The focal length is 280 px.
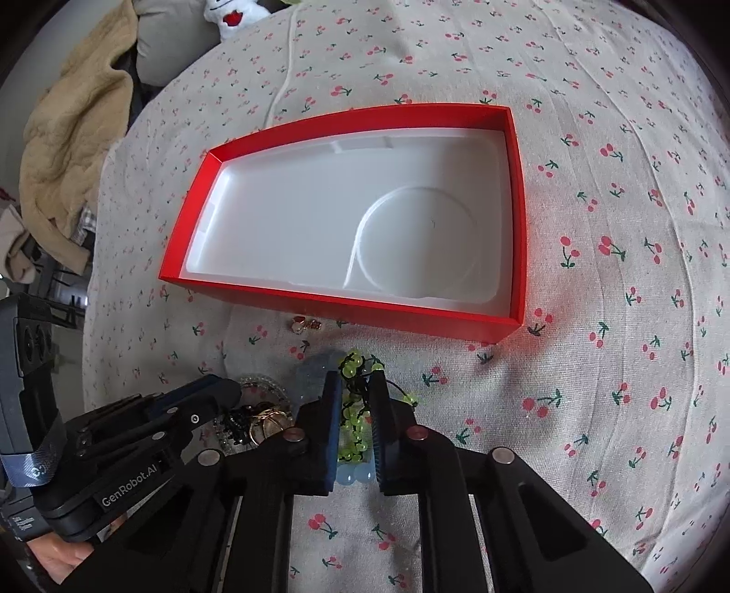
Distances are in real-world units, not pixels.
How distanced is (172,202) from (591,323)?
36.9 centimetres

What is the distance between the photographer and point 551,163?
4.76 inches

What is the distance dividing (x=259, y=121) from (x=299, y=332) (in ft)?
0.69

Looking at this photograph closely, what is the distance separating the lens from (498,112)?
8.6 centimetres

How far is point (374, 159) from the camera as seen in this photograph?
0.401 ft

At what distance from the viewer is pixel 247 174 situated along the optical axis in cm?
15.4

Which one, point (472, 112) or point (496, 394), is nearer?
point (472, 112)

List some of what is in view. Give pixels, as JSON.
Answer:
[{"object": "white plush toy", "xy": [227, 14]}, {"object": "beige blanket", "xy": [68, 136]}, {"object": "green bead chain", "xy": [353, 410]}, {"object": "blue bracelet", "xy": [351, 478]}]

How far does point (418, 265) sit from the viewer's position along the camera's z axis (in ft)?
0.35

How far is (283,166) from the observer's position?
14.4cm

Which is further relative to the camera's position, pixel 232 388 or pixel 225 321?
pixel 225 321

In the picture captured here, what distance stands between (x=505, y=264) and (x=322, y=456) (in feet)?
0.28

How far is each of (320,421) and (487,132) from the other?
13.7cm

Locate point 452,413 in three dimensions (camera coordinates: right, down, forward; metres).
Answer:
(0.045, 0.050, 0.121)

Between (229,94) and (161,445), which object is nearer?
(161,445)

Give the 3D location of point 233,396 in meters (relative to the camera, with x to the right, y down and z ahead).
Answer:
(-0.077, 0.055, 0.156)

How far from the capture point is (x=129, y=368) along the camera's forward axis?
218 millimetres

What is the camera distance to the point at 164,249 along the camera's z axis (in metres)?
0.22
